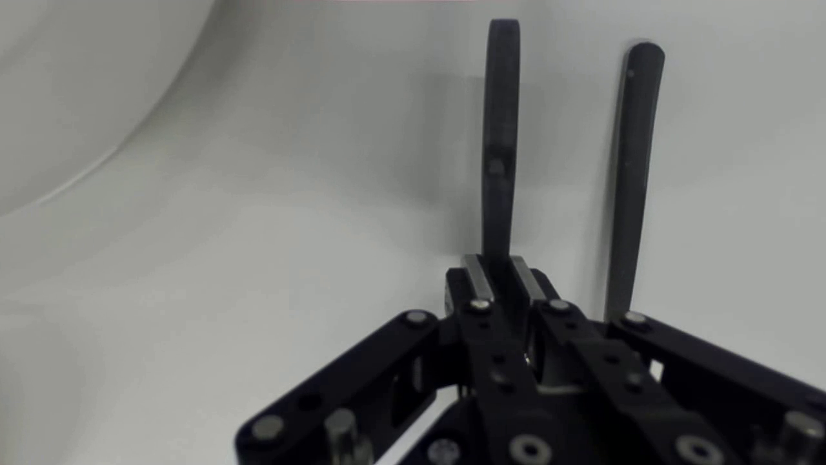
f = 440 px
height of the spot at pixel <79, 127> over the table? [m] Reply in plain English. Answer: Its height is 0.025 meters.
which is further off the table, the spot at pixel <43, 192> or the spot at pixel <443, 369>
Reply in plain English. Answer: It's the spot at pixel <443, 369>.
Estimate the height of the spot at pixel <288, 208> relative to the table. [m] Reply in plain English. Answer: Its height is 0.000 meters.
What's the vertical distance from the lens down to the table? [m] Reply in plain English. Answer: It's 0.169 meters up.
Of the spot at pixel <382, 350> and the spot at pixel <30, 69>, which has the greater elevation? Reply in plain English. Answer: It's the spot at pixel <382, 350>.
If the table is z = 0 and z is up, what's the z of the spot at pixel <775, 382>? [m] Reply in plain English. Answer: Its height is 0.092 meters.
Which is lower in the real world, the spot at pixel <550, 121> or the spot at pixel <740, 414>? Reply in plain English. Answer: It's the spot at pixel <550, 121>.
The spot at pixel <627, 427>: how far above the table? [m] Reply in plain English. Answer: Its height is 0.104 meters.
